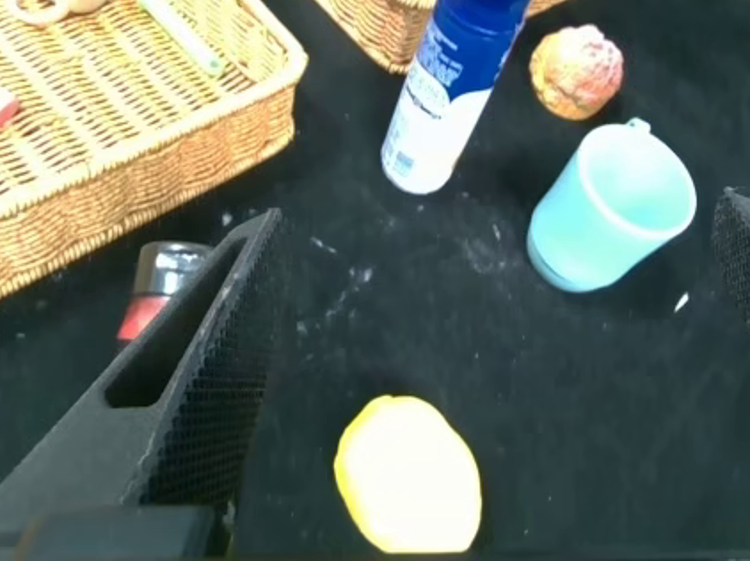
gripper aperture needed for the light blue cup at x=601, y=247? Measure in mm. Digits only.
73
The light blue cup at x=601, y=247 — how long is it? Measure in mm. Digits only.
113
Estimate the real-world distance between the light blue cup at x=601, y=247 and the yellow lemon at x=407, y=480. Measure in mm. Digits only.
176
